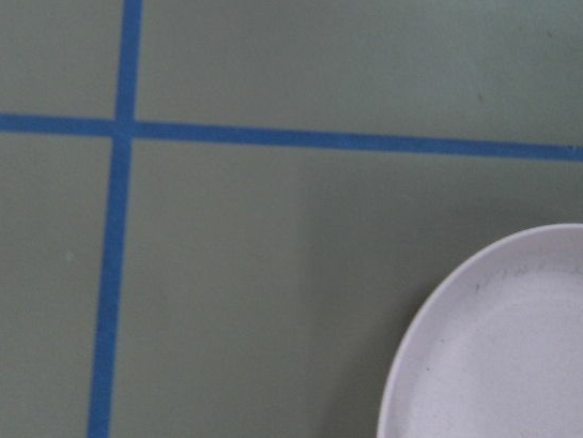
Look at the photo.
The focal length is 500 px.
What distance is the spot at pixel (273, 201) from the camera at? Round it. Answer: 26 centimeters.
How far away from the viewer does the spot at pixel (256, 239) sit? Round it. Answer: 26 centimeters.
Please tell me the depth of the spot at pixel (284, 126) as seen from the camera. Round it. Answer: 27 centimeters.
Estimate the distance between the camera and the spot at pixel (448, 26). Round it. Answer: 30 centimeters.
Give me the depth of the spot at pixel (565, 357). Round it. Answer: 28 centimeters.
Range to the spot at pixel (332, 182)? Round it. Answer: 27 centimeters.
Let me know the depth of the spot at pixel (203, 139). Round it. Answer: 26 centimeters.
